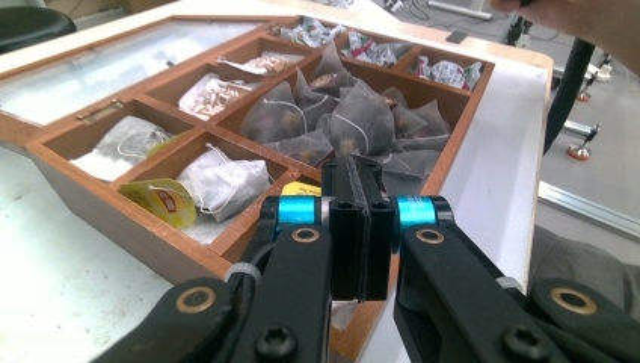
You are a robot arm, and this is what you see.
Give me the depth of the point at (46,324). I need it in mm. Around 153 mm.
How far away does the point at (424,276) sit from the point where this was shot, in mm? The point at (424,276) sits about 63 mm away.
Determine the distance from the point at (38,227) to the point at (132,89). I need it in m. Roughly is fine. Estimated: 0.10 m.
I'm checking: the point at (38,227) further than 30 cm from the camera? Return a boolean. false
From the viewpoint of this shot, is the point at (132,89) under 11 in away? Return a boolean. true
